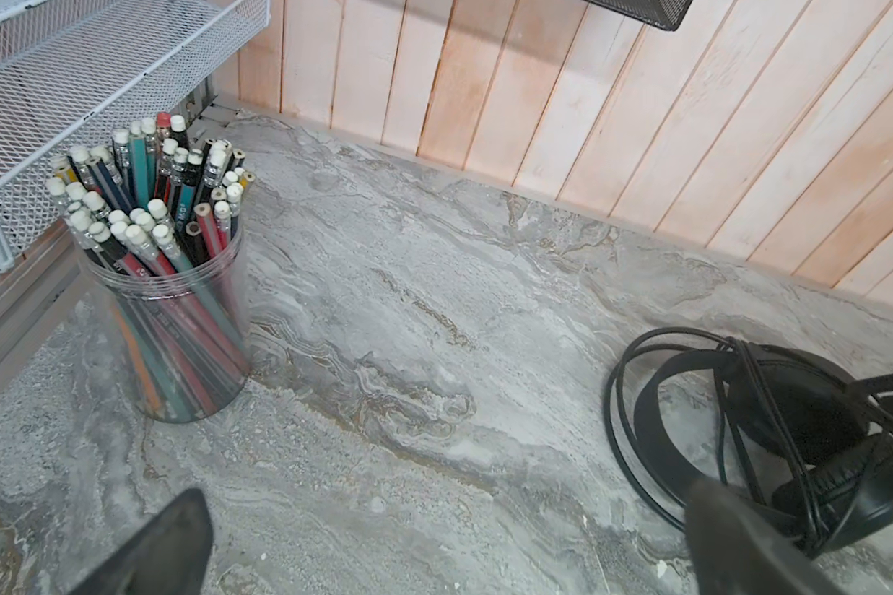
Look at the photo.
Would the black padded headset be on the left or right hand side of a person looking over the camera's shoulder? right
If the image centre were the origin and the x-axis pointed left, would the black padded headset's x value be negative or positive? negative
